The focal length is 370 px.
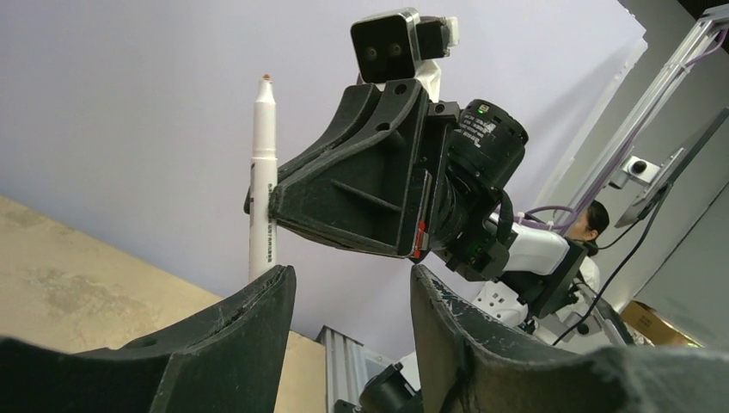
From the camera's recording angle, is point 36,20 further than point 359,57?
Yes

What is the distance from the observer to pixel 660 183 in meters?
0.64

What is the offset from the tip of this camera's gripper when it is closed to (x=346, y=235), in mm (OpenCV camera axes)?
(-4, -12, 29)

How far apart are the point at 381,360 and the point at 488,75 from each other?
628mm

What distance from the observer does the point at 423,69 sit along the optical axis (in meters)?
0.25

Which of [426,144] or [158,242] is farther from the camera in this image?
[158,242]

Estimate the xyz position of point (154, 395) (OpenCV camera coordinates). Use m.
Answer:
(-0.032, 0.027, 0.054)

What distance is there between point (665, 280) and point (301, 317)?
325.3 centimetres

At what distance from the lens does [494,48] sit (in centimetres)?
70.4

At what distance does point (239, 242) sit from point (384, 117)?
1.895ft

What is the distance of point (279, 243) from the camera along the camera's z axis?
0.72m

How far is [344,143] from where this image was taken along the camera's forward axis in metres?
0.19

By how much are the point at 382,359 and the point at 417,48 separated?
2.346 feet

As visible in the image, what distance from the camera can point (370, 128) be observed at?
7.77 inches

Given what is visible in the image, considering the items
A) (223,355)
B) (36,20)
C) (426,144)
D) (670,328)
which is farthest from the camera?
(670,328)

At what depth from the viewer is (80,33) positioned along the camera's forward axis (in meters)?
0.59

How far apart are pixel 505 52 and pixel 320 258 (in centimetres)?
54.0

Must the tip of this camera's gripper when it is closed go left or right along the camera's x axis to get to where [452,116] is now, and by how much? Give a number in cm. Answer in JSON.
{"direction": "right", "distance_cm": 5.5}

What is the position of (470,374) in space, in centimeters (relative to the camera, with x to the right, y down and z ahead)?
(1.7, 2.8, 6.4)

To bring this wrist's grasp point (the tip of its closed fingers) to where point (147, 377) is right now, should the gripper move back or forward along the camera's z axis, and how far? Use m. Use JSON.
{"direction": "back", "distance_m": 0.097}

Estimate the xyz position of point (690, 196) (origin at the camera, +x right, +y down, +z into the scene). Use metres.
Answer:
(2.482, -0.106, 2.829)

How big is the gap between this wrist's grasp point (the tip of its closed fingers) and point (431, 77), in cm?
15.4

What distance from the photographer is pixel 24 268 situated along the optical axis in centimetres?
49.9

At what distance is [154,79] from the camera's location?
61.8 cm

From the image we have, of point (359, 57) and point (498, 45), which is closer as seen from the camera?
point (359, 57)

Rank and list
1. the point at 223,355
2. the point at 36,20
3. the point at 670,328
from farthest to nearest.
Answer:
the point at 670,328, the point at 36,20, the point at 223,355

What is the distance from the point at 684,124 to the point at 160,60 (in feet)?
10.44
